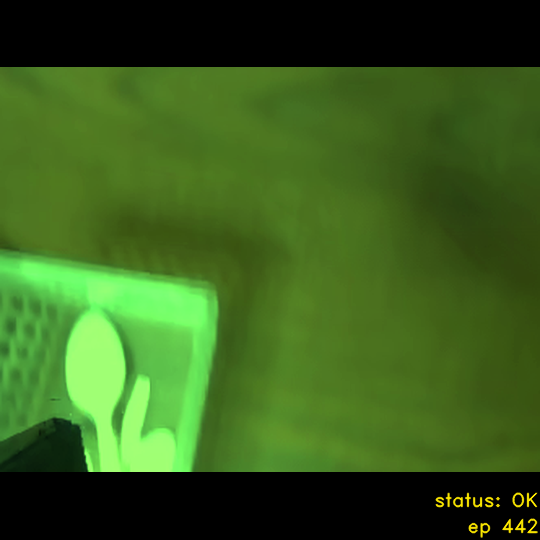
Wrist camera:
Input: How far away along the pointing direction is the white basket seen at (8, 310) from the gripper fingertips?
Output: 18.5 cm
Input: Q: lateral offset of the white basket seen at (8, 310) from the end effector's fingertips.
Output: left: 17.9 cm
